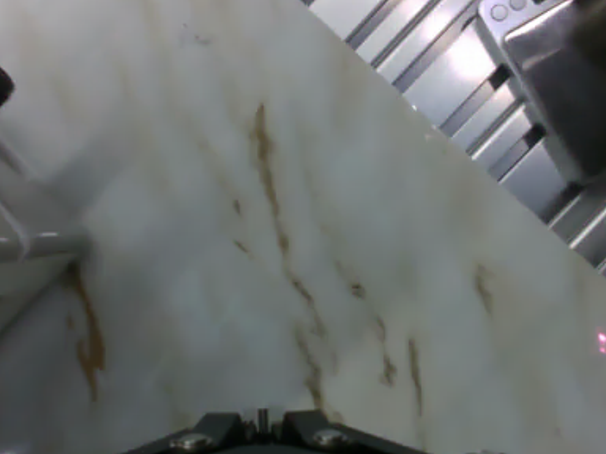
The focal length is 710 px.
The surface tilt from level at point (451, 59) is 1 degree.
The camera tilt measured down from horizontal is 90 degrees.
